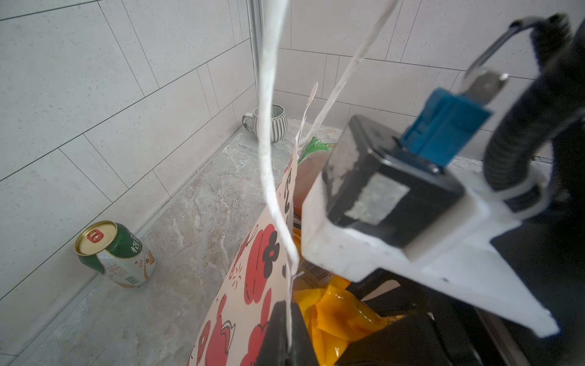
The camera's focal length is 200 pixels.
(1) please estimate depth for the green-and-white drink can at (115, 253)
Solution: About 29.7 cm.
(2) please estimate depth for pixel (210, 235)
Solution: About 42.5 cm.
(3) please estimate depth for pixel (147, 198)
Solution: About 45.9 cm.
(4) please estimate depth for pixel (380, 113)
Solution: About 64.9 cm.
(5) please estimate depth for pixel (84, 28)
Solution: About 29.3 cm.
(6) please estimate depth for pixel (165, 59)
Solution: About 41.1 cm.
